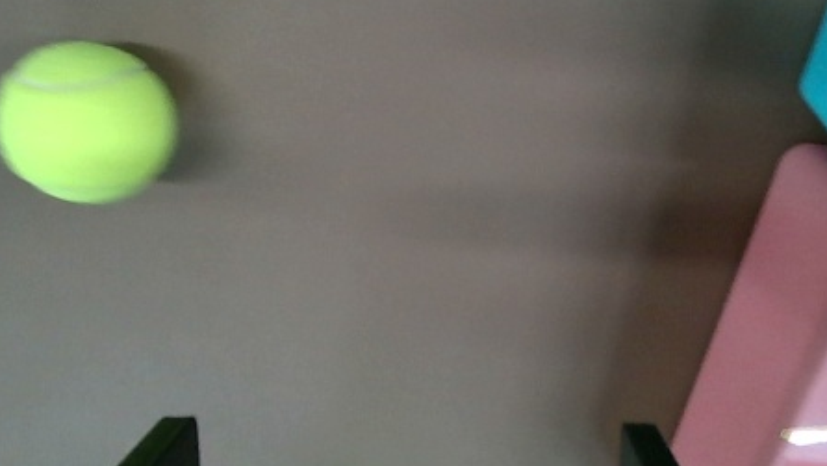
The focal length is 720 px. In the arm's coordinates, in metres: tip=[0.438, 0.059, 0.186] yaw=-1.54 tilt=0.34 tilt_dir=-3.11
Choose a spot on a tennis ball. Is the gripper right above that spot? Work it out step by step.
Tennis ball: at (80, 116)
Spot straight below the gripper: (433, 123)
Offset right in the picture ≈ -0.137 m
Offset up in the picture ≈ 0.025 m
Picture right, in the arm's axes = (cos(yaw), sin(yaw)) = (cos(-1.54), sin(-1.54)) = (0.031, -1.000)
Picture up, in the arm's axes = (-sin(yaw), cos(yaw)) = (1.000, 0.031)
Move = offset right × picture right + offset up × picture up = -0.137 × (0.031, -1.000) + 0.025 × (1.000, 0.031) = (0.021, 0.138) m
Goal = tip + move = (0.438, 0.059) + (0.021, 0.138) = (0.459, 0.197) m
Length of the move = √(0.021² + 0.138²) = 0.140 m
Lined up (within 0.02 m)? 0.140 ≥ 0.02, so no
